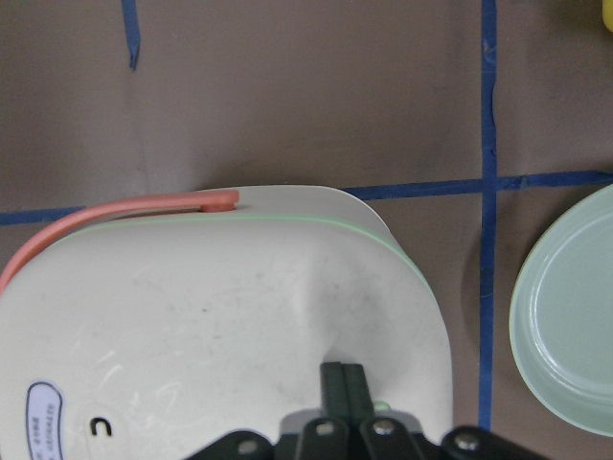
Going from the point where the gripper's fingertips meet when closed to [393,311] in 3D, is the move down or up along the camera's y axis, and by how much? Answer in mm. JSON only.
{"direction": "up", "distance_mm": 29}

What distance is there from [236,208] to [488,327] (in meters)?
0.237

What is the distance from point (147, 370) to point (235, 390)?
1.24 inches

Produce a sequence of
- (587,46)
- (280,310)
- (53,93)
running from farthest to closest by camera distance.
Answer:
1. (53,93)
2. (587,46)
3. (280,310)

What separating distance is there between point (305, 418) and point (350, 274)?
52 mm

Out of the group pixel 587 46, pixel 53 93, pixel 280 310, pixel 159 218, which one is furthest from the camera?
pixel 53 93

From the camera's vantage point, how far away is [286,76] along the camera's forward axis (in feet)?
0.997

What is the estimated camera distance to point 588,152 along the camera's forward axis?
30.4 centimetres

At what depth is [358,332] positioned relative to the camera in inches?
6.20

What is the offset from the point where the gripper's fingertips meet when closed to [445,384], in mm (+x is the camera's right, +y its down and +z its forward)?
(40, 0, 8)

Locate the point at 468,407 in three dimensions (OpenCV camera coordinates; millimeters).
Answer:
(125, 145, 353)

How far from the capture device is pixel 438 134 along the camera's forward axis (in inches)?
12.08

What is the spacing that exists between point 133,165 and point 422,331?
9.81 inches

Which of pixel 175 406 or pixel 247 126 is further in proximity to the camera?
pixel 247 126

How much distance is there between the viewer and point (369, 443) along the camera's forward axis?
10.7cm

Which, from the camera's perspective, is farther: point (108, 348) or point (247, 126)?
point (247, 126)

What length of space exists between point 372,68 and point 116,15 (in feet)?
0.585

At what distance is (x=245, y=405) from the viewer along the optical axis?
0.158 m

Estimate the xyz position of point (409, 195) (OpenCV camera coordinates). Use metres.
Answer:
(0.070, -0.023, 0.317)

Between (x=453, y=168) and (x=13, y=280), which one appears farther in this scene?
(x=453, y=168)

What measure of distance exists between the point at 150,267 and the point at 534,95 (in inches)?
10.66

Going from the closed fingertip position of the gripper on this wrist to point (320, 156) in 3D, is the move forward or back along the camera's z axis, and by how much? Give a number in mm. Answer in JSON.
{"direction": "forward", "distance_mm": 155}

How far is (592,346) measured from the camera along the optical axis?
1.076 feet

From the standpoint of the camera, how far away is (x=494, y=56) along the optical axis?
293 millimetres

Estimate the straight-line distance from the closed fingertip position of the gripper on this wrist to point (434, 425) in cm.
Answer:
3.8

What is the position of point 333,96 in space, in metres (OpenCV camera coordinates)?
(0.015, -0.090, 0.305)

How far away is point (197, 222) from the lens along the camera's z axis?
0.168 metres
